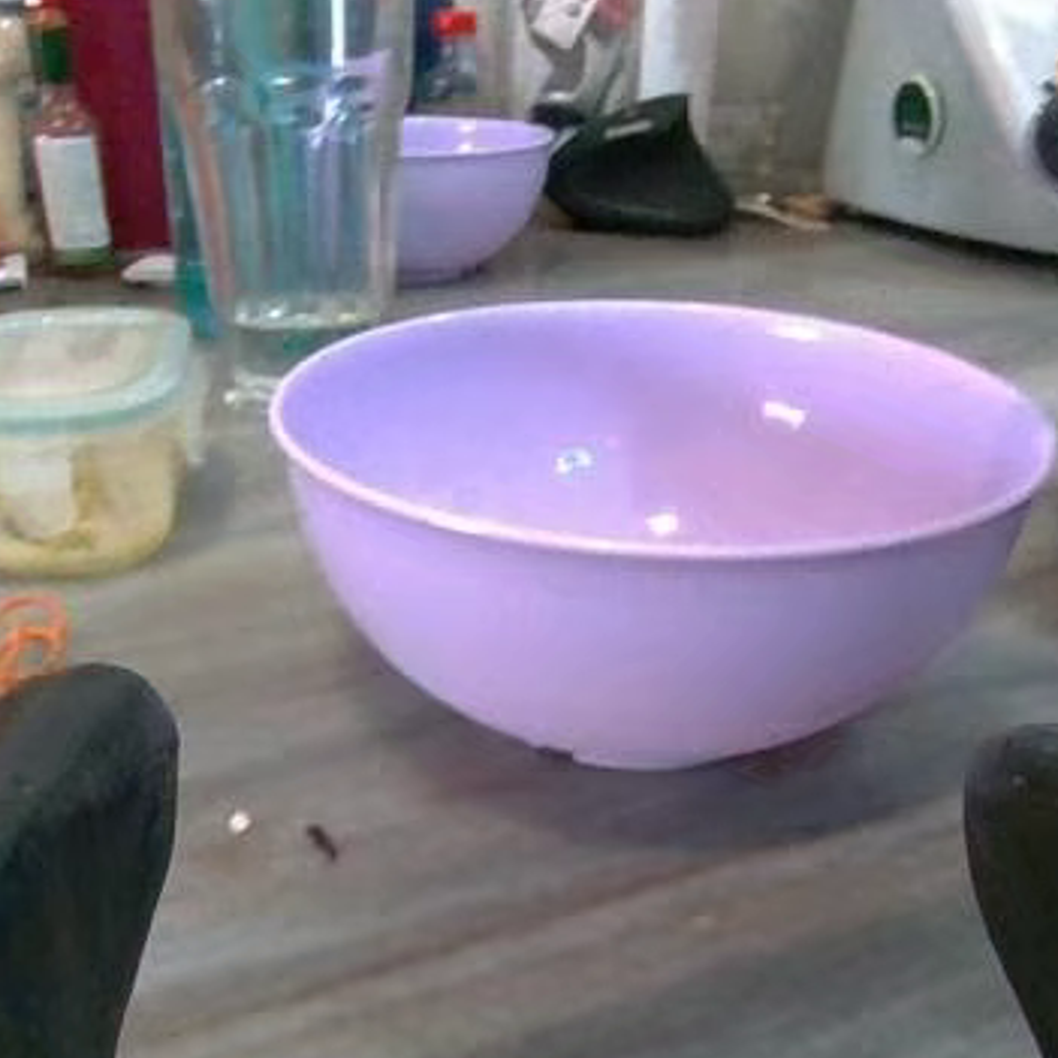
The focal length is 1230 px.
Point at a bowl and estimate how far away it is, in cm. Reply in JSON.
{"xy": [652, 592], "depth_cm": 17.2}
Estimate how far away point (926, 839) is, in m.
0.20
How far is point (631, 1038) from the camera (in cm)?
16.6
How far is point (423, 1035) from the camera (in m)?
0.17
